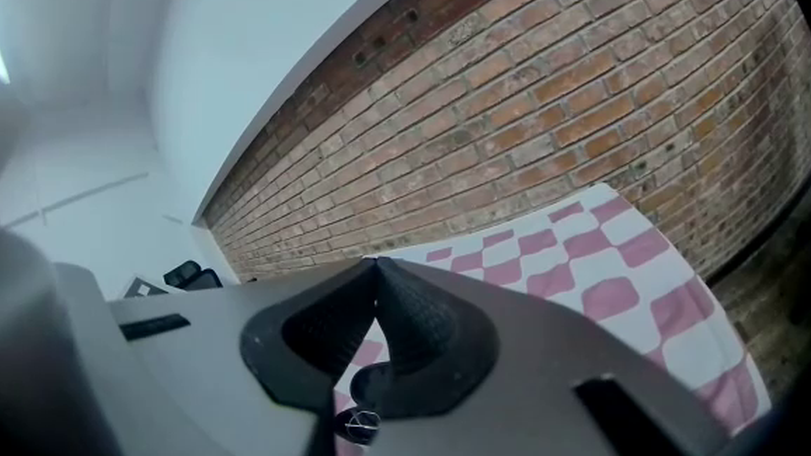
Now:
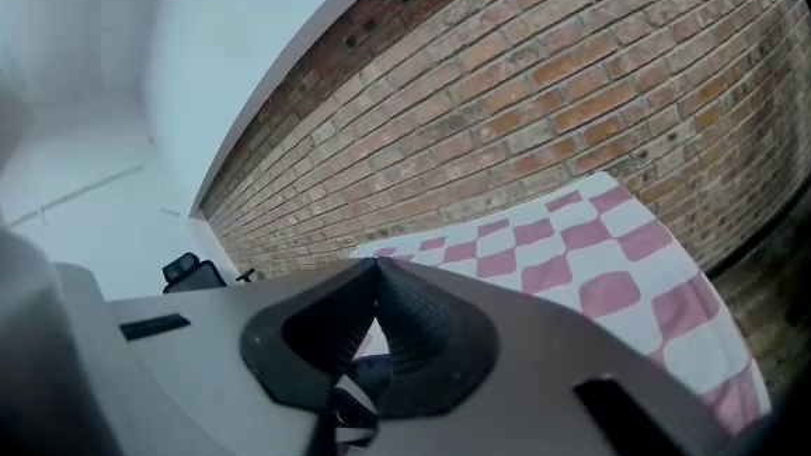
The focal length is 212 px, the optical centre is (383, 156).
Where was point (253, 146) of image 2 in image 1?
[260, 157]
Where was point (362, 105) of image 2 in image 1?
[371, 120]
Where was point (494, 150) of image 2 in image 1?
[499, 164]
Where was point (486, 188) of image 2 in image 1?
[491, 200]
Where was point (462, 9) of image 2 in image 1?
[468, 28]
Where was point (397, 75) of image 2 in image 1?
[405, 90]
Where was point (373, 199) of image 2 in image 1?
[380, 211]
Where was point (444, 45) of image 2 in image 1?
[450, 63]
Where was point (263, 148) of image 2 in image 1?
[270, 158]
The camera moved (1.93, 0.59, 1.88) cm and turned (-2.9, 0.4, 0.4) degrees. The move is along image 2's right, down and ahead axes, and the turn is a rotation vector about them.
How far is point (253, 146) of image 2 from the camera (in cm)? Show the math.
Same point in image 1: (260, 157)
Lens distortion: too large to triangulate
Depth by eye ≈ 93.4 cm
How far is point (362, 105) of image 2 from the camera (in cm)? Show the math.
Same point in image 1: (371, 120)
Lens distortion: small
With the camera's turn undone = (371, 120) rotated by (2.9, -0.4, -0.4) degrees = (369, 109)
Disparity in x = 369 − 362 = 7 px, too small to triangulate
Depth by eye ≈ 61.6 cm
